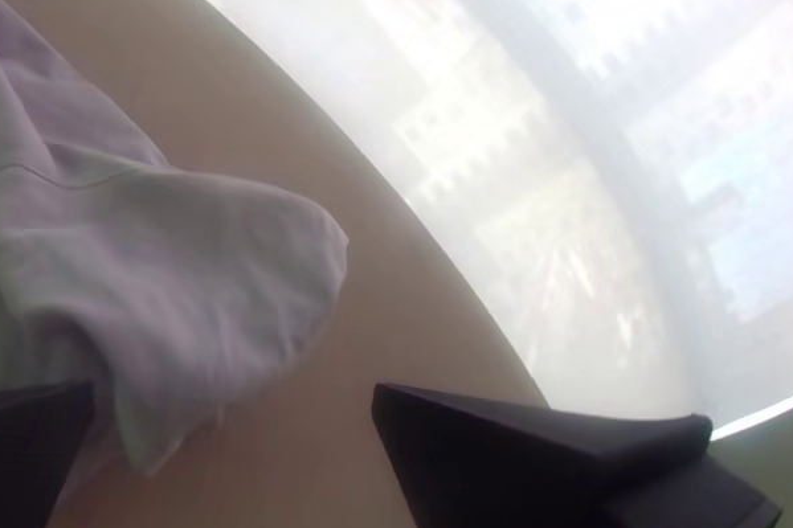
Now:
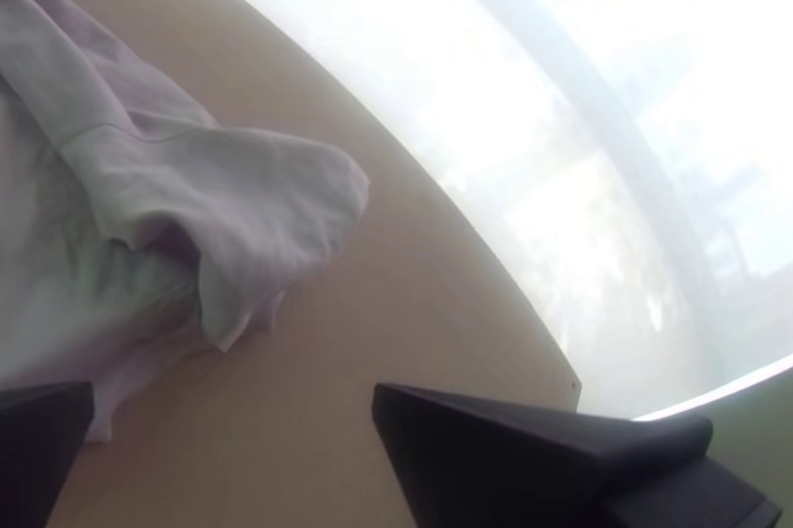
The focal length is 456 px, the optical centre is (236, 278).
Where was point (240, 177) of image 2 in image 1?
[179, 243]
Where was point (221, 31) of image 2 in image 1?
[181, 39]
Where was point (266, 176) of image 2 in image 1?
[214, 242]
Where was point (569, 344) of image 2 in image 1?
[554, 386]
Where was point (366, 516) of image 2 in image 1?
out of view
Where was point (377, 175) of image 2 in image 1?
[357, 216]
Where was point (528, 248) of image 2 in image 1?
[516, 285]
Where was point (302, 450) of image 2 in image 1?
out of view
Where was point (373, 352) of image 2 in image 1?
[344, 438]
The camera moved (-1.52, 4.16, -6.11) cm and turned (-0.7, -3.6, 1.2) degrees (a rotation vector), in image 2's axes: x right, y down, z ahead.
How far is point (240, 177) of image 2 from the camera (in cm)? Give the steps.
In image 1: (179, 243)
Lens distortion: small
Without the rotation = (179, 243) rotated by (0.7, 3.6, -1.2) degrees = (207, 239)
Disparity in y = 239 - 177 = 62 px
Pixels from centre = 239 - 278 = -39 px
Depth = (focal length * move down - pixels from centre * move ahead) / disparity = (456 * 4.16 - (-39) * (-6.11)) / 62 = (1896.96 - 238.29) / 62 = 1658.67 / 62 = 26.8 cm
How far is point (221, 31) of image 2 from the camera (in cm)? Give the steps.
In image 1: (181, 39)
Lens distortion: too large to triangulate
Depth by eye: about 42.3 cm
